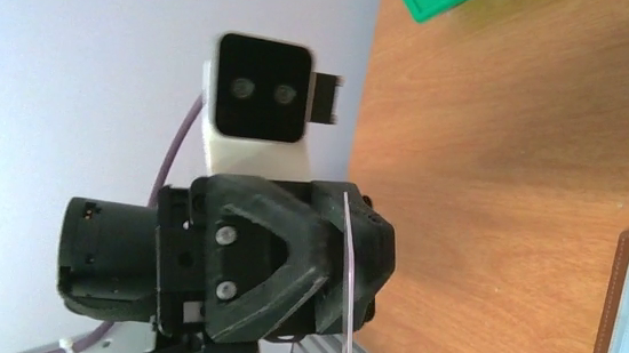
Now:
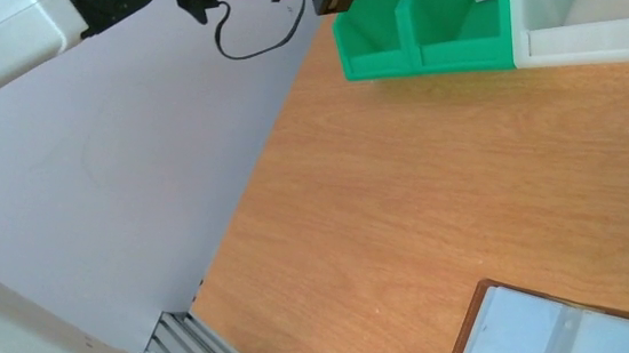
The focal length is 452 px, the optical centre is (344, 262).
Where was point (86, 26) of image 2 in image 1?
moved
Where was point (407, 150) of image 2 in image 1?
[501, 82]
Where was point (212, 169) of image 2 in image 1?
[312, 164]
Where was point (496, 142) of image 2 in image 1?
[617, 32]
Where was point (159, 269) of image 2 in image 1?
hidden
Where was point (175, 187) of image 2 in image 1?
hidden
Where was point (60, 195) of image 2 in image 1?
hidden
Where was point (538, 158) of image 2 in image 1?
out of view
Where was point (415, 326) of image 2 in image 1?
[545, 303]
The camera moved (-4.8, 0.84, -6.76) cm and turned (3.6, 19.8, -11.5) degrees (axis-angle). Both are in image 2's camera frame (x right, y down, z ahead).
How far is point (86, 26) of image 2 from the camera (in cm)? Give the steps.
In image 1: it moved, so can't triangulate
Depth by eye ≈ 27.8 cm
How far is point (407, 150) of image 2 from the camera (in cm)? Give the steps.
In image 1: (501, 82)
Lens distortion: small
Without the rotation = (501, 82) rotated by (-3.6, -19.8, 11.5) degrees = (365, 141)
Shift in x = 365 − 407 = -42 px
Pixels from centre = 365 − 344 = 21 px
Depth = (focal length × move right − pixels from centre × move ahead) / shift = (452 × (-4.8) − 21 × (-6.76)) / (-42) = (-2169.6 − (-141.96)) / (-42) = -2027.64 / (-42) = 48.3 cm
